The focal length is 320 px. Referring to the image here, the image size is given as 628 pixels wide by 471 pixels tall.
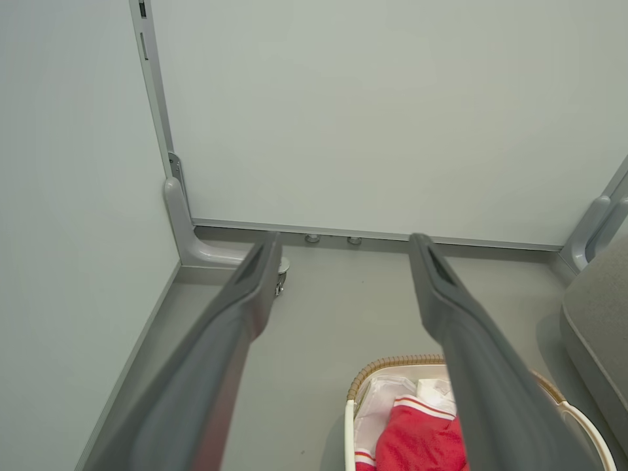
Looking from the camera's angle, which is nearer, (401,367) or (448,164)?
(401,367)

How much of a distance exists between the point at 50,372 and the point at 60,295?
0.08 metres

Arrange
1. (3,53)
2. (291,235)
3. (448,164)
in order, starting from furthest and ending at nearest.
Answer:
(291,235), (448,164), (3,53)

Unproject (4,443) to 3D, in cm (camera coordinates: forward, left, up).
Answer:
(27.5, 26.6, -17.9)

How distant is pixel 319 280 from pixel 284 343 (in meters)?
0.18

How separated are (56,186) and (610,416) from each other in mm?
813

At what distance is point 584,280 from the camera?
0.53 metres

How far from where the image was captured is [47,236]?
308 mm

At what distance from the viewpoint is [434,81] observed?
0.55 metres

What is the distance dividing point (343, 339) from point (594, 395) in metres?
0.45

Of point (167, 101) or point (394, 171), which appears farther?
point (394, 171)

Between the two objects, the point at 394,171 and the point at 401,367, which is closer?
the point at 401,367

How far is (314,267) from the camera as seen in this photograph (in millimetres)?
770

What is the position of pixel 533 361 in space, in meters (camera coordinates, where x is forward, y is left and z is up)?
(0.599, -0.437, -0.251)

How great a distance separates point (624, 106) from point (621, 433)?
597mm

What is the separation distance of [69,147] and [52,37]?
0.324 feet

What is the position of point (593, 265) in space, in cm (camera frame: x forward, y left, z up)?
(51.9, -49.7, -5.4)

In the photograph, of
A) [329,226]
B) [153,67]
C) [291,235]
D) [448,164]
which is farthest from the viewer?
[291,235]

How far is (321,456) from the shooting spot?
18.61 inches

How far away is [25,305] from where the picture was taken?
0.952 feet

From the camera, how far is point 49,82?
0.940 ft

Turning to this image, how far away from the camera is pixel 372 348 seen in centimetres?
61.0

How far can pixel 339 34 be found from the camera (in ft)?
1.65
